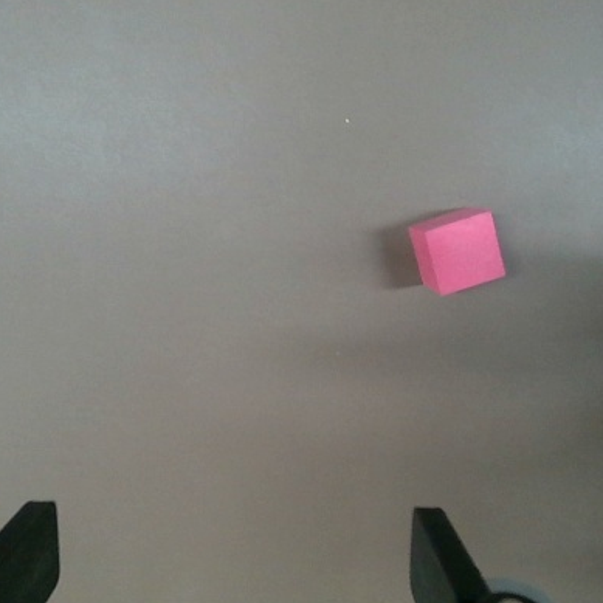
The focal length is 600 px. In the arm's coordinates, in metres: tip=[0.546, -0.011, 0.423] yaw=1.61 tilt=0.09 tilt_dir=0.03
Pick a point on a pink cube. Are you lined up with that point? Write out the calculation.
Pink cube: at (456, 244)
Where the gripper would land: (262, 299)
Offset right in the image ≈ 0.168 m
Offset up in the image ≈ 0.053 m
Image right, in the arm's axes = (cos(yaw), sin(yaw)) = (cos(1.61), sin(1.61)) = (-0.039, 0.999)
Image up, in the arm's axes = (-sin(yaw), cos(yaw)) = (-0.999, -0.039)
Move = offset right · image right + offset up · image up = 0.168 · (-0.039, 0.999) + 0.053 · (-0.999, -0.039) = (-0.059, 0.166) m
Goal = tip + move = (0.546, -0.011) + (-0.059, 0.166) = (0.487, 0.155) m
Length of the move = √((-0.059)² + 0.166²) = 0.176 m
Lined up (within 0.02 m)? 0.176 ≥ 0.02, so no
